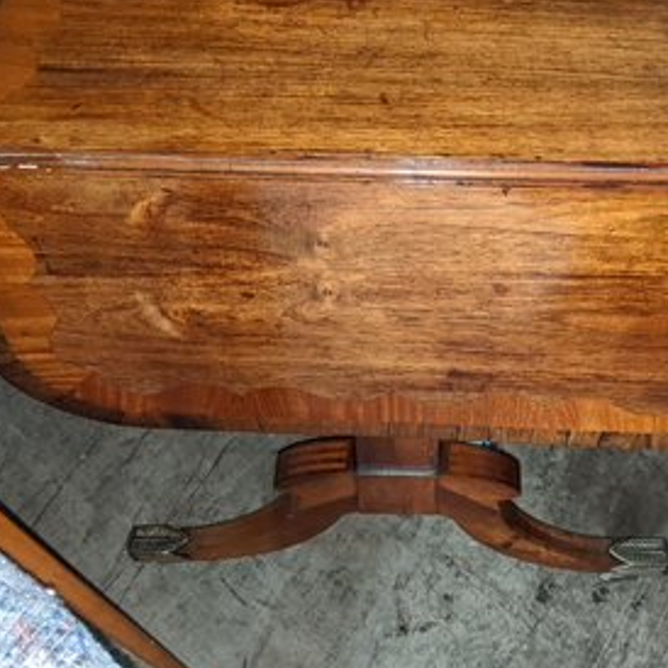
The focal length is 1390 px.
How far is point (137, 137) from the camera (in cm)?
92.2
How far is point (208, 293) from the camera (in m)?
0.995
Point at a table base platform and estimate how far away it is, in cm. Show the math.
Pixel: (398, 491)
Edges: (135, 530), (666, 544)
Span in pixels = √((666 - 135)² + (544 - 530)²) = 531 px
Actual span ≈ 50.2 cm
Depth = focal length · actual span / span in pixels = 1390 · 50.2 / 531 = 131.4 cm
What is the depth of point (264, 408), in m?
1.069
